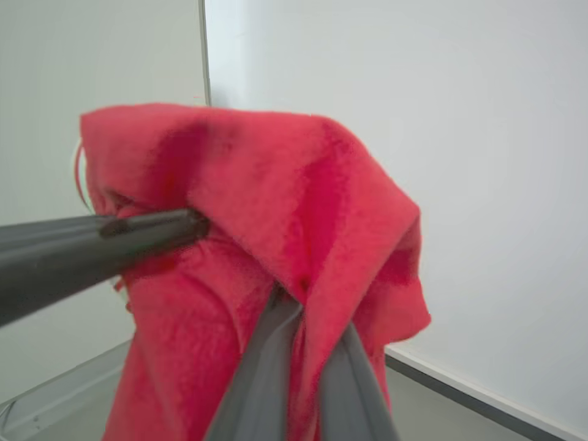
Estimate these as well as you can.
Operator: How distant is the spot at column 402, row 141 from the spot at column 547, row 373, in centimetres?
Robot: about 56.1 cm
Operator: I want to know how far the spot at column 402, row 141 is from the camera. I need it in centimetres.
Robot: about 63.9 cm
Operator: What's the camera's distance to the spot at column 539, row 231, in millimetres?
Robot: about 500 mm
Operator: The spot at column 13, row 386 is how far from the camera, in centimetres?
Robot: about 51.0 cm
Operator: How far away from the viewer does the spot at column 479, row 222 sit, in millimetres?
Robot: about 567 mm
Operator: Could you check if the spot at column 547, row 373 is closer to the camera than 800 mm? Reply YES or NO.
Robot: YES
